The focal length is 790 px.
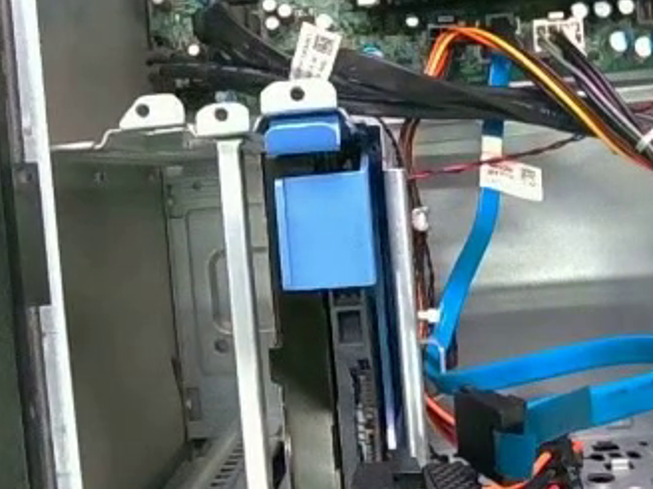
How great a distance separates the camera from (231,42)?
264 mm

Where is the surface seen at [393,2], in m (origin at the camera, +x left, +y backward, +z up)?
(-0.027, -0.310, 0.097)

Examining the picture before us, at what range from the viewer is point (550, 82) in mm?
260

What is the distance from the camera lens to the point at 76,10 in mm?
247

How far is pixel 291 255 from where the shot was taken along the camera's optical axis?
0.601 ft

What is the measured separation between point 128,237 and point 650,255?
213mm

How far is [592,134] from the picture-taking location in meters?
0.260

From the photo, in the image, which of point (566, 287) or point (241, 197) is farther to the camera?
point (566, 287)

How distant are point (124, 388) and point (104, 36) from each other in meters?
0.119

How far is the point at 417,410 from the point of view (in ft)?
0.639

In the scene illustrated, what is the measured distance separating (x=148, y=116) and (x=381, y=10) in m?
0.158

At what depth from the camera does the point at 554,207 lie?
0.333m

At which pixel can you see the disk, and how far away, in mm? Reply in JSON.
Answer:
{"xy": [323, 229], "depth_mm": 182}

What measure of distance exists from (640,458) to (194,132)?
224mm

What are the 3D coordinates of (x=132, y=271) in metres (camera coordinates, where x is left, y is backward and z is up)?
(0.071, -0.295, -0.010)

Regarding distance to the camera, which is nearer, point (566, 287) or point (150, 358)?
point (150, 358)

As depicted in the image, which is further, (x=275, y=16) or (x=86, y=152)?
(x=275, y=16)

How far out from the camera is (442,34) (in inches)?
11.14
